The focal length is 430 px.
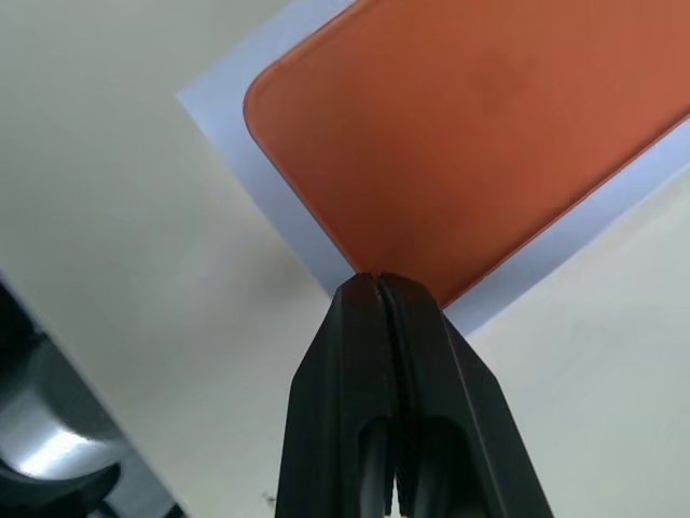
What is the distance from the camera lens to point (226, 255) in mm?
130

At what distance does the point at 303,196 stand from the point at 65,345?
0.095m

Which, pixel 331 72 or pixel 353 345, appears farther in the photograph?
pixel 331 72

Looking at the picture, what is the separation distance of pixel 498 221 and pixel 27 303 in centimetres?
14.2

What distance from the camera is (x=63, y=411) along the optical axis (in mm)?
184

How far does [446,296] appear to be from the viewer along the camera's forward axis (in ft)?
0.320

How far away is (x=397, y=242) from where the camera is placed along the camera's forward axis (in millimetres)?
98

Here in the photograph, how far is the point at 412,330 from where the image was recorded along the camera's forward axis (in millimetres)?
68

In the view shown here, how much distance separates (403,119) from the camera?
10.1 centimetres

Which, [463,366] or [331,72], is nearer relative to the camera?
[463,366]

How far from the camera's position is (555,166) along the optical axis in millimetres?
101

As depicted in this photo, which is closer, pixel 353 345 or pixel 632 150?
pixel 353 345

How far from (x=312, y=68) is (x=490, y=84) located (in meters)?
0.043

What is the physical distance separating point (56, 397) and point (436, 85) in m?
0.193

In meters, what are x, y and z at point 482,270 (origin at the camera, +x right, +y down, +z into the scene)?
(0.033, 0.003, 0.098)

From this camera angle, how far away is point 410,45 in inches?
4.06

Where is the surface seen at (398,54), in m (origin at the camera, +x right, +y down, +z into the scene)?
(0.014, -0.049, 0.103)

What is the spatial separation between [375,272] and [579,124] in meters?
0.061

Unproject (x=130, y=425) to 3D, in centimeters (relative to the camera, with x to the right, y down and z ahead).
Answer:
(-6.5, 5.2, 13.1)

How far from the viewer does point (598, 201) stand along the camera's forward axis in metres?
0.105

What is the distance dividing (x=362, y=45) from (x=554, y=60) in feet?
0.154
